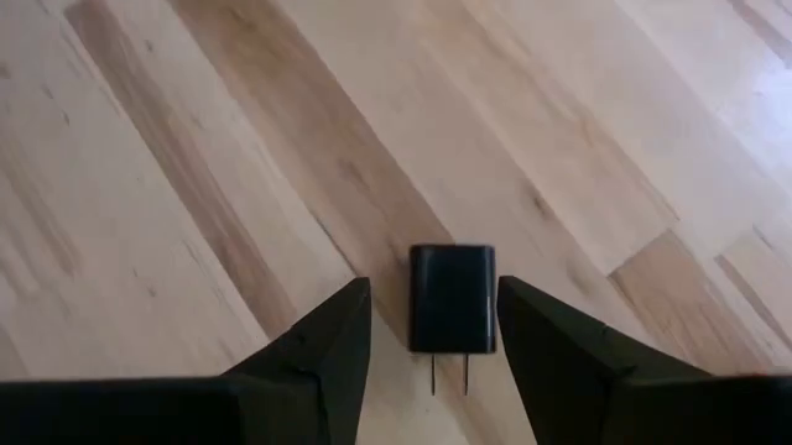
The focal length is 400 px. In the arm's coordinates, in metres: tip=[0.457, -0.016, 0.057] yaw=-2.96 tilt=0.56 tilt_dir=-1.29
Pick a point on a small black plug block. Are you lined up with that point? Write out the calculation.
Small black plug block: pixel (452, 297)
Going straight down, the gripper lands at: (442, 294)
Gap right in the picture: about 0.003 m
Gap up in the picture: about -0.001 m
Picture right, in the arm's axes = (cos(yaw), sin(yaw)) = (cos(-2.96), sin(-2.96)) = (-0.984, -0.181)
Picture up, in the arm's axes = (-sin(yaw), cos(yaw)) = (0.181, -0.984)
Move = gap right * picture right + gap up * picture up = 0.003 * (-0.984, -0.181) + (-0.001) * (0.181, -0.984) = (-0.003, 0.000) m
Target = tip + move = (0.457, -0.016) + (-0.003, 0.000) = (0.454, -0.016) m
Distance to move = sqrt((-0.003)^2 + 0.000^2) = 0.003 m
Lined up (within 0.02 m)? 0.003 < 0.02, so yes
